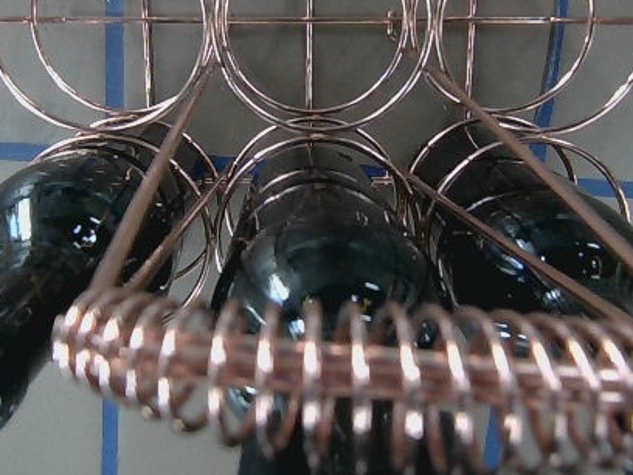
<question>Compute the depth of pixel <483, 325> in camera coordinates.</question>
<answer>about 10 centimetres</answer>
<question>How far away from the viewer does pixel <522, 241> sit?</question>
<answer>about 25 centimetres</answer>
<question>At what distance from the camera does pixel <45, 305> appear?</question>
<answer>about 18 centimetres</answer>
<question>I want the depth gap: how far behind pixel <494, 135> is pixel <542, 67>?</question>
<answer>about 5 centimetres</answer>
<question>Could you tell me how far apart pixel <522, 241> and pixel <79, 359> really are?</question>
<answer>about 19 centimetres</answer>
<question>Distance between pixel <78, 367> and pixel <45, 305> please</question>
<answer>about 10 centimetres</answer>
